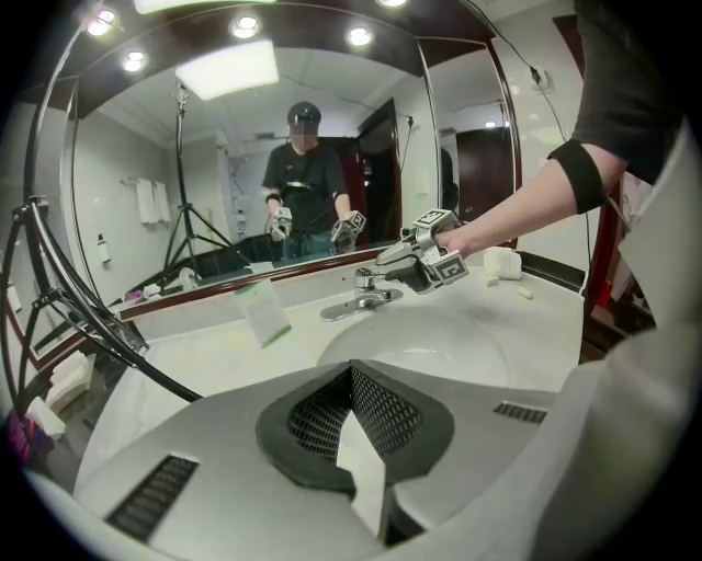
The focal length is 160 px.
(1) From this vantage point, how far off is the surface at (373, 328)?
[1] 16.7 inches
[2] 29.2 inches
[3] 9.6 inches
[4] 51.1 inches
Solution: [1] 16.7 inches
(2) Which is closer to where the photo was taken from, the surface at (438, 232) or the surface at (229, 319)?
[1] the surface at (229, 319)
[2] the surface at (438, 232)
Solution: [2] the surface at (438, 232)
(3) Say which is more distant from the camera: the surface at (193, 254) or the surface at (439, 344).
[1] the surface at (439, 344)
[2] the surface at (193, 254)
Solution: [2] the surface at (193, 254)
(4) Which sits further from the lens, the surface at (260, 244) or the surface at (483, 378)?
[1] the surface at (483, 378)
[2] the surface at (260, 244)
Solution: [2] the surface at (260, 244)
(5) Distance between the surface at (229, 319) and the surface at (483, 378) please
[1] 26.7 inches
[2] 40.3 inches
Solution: [1] 26.7 inches
